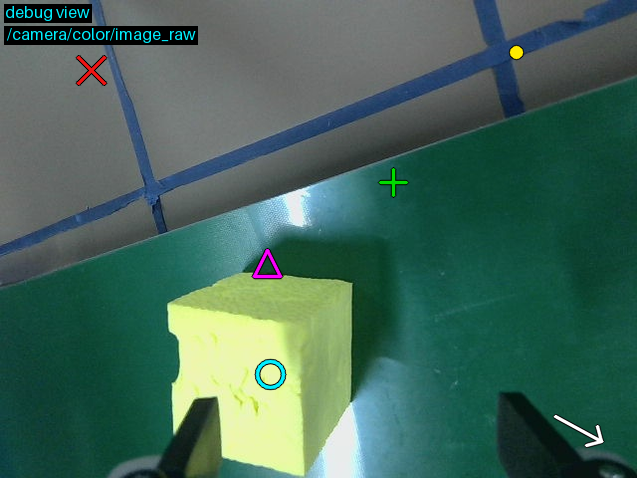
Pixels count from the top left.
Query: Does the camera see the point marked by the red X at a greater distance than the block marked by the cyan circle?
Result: Yes.
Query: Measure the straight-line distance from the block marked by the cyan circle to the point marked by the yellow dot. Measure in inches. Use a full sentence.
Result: A string stretched from the block marked by the cyan circle to the point marked by the yellow dot would measure 7.9 in.
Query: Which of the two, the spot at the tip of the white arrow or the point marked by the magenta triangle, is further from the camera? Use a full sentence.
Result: Given the spot at the tip of the white arrow and the point marked by the magenta triangle, the farther one from the lens is the point marked by the magenta triangle.
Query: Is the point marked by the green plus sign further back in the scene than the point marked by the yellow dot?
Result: No.
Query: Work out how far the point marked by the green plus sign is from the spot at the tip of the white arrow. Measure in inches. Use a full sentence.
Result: The real-world distance between the point marked by the green plus sign and the spot at the tip of the white arrow is approximately 5.3 in.
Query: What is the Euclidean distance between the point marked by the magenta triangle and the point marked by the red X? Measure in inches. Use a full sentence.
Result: The actual distance between the point marked by the magenta triangle and the point marked by the red X is close to 9.0 in.
